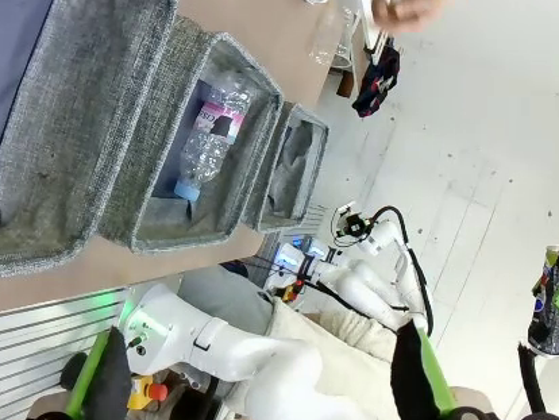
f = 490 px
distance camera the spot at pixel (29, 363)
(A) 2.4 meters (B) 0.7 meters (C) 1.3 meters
B
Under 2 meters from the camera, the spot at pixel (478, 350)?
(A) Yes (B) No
B
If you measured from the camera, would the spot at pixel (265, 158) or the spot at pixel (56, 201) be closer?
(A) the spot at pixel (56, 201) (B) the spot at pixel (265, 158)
A
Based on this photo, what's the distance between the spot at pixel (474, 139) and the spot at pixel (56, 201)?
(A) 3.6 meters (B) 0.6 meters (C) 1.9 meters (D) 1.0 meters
A
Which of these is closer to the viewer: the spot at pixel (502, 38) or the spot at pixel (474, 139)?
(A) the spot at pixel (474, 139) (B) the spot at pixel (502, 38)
B
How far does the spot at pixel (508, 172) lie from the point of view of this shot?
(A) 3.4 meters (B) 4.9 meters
A
